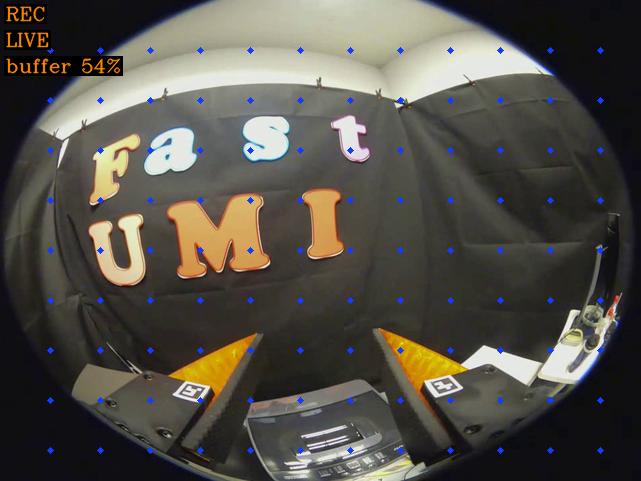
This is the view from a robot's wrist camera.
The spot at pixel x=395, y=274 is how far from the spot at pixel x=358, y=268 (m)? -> 0.217 m
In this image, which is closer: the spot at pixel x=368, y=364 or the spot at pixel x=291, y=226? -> the spot at pixel x=291, y=226
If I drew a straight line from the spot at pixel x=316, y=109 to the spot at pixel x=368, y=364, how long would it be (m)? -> 1.662 m
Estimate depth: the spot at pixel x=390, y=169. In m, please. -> 1.111 m
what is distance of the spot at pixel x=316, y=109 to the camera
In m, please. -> 0.994 m
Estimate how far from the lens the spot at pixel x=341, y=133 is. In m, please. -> 1.029 m
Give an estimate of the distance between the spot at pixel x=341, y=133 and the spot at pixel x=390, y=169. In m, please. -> 0.347 m
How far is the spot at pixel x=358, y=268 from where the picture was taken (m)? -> 1.014 m
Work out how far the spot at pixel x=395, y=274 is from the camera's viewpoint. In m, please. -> 1.061 m
